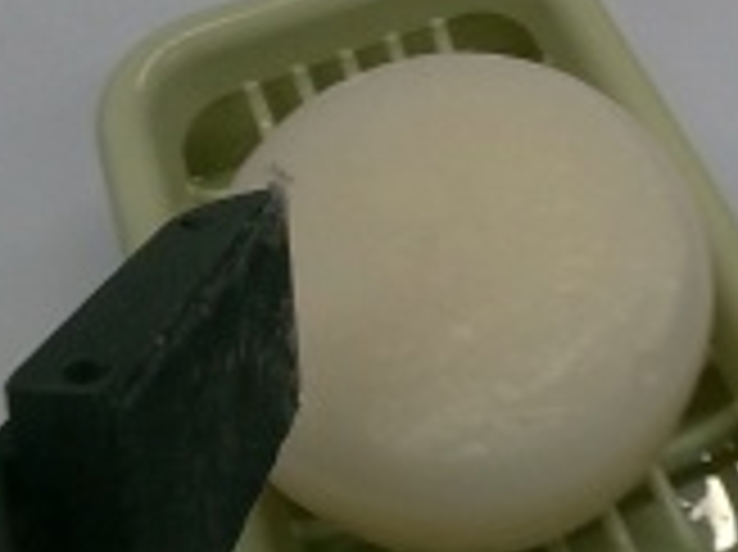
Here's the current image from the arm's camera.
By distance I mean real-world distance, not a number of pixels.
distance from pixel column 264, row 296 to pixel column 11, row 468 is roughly one inch
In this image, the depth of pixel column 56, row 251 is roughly eight inches.
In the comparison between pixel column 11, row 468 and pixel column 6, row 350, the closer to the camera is pixel column 11, row 468.
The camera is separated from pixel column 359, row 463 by five inches.
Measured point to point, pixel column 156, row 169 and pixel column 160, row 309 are three inches apart.
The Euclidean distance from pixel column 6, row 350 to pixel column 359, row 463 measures three inches.
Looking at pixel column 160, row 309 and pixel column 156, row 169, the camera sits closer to pixel column 160, row 309.
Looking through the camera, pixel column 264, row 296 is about four inches away.
